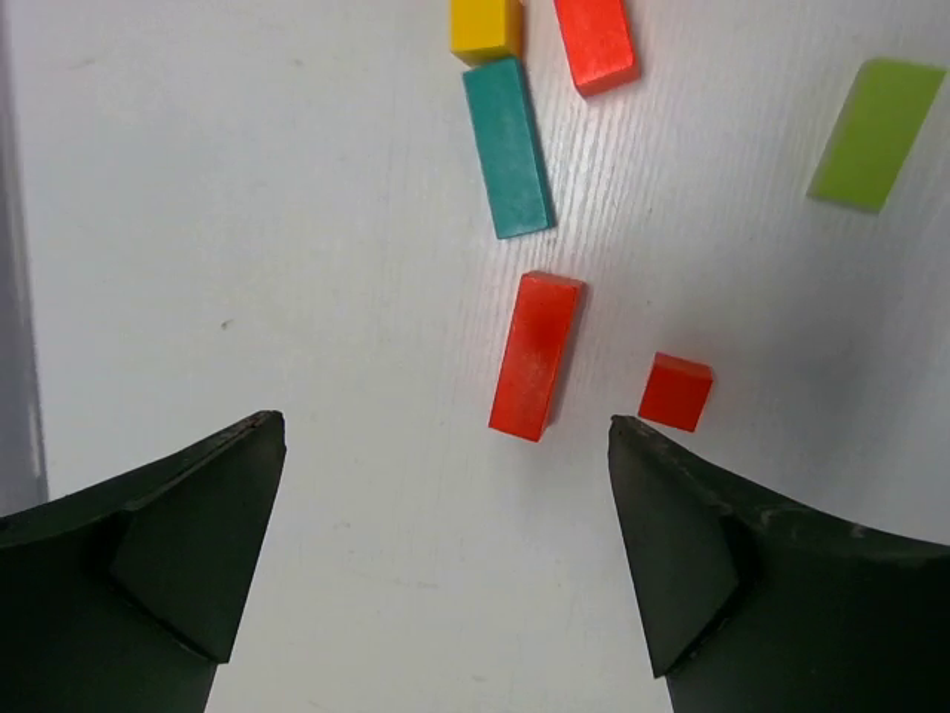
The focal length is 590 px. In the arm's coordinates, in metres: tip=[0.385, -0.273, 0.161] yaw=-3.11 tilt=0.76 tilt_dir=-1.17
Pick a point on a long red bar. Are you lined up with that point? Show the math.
Long red bar: at (535, 354)
Spot straight below the gripper: (543, 350)
Error right in the picture ≈ -0.004 m
Error up in the picture ≈ -0.002 m
Picture right, in the arm's axes = (cos(yaw), sin(yaw)) = (cos(-3.11), sin(-3.11)) = (-1.000, -0.032)
Picture up, in the arm's axes = (-sin(yaw), cos(yaw)) = (0.032, -1.000)
Move = error right · picture right + error up · picture up = -0.004 · (-1.000, -0.032) + (-0.002) · (0.032, -1.000) = (0.004, 0.002) m
Goal = tip + move = (0.385, -0.273) + (0.004, 0.002) = (0.389, -0.271) m
Distance to move = √(0.004² + 0.002²) = 0.004 m
Lined up (within 0.02 m)? 0.004 < 0.02, so yes
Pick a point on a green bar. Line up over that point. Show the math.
Green bar: at (876, 134)
Spot straight below the gripper: (543, 350)
Error right in the picture ≈ 0.122 m
Error up in the picture ≈ 0.087 m
Picture right, in the arm's axes = (cos(yaw), sin(yaw)) = (cos(-3.11), sin(-3.11)) = (-1.000, -0.032)
Picture up, in the arm's axes = (-sin(yaw), cos(yaw)) = (0.032, -1.000)
Move = error right · picture right + error up · picture up = 0.122 · (-1.000, -0.032) + 0.087 · (0.032, -1.000) = (-0.119, -0.091) m
Goal = tip + move = (0.385, -0.273) + (-0.119, -0.091) = (0.266, -0.364) m
Distance to move = √((-0.119)² + (-0.091)²) = 0.150 m
Lined up before the move (within 0.02 m)? 0.150 ≥ 0.02, so no
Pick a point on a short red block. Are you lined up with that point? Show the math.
Short red block: at (595, 42)
Spot straight below the gripper: (543, 350)
Error right in the picture ≈ 0.019 m
Error up in the picture ≈ 0.125 m
Picture right, in the arm's axes = (cos(yaw), sin(yaw)) = (cos(-3.11), sin(-3.11)) = (-1.000, -0.032)
Picture up, in the arm's axes = (-sin(yaw), cos(yaw)) = (0.032, -1.000)
Move = error right · picture right + error up · picture up = 0.019 · (-1.000, -0.032) + 0.125 · (0.032, -1.000) = (-0.015, -0.126) m
Goal = tip + move = (0.385, -0.273) + (-0.015, -0.126) = (0.370, -0.399) m
Distance to move = √((-0.015)² + (-0.126)²) = 0.127 m
Lined up (within 0.02 m)? 0.127 ≥ 0.02, so no
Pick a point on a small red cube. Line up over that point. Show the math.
Small red cube: at (676, 391)
Spot straight below the gripper: (543, 350)
Error right in the picture ≈ 0.057 m
Error up in the picture ≈ -0.015 m
Picture right, in the arm's axes = (cos(yaw), sin(yaw)) = (cos(-3.11), sin(-3.11)) = (-1.000, -0.032)
Picture up, in the arm's axes = (-sin(yaw), cos(yaw)) = (0.032, -1.000)
Move = error right · picture right + error up · picture up = 0.057 · (-1.000, -0.032) + (-0.015) · (0.032, -1.000) = (-0.057, 0.013) m
Goal = tip + move = (0.385, -0.273) + (-0.057, 0.013) = (0.328, -0.260) m
Distance to move = √((-0.057)² + 0.013²) = 0.058 m
Lined up before the move (within 0.02 m)? 0.058 ≥ 0.02, so no
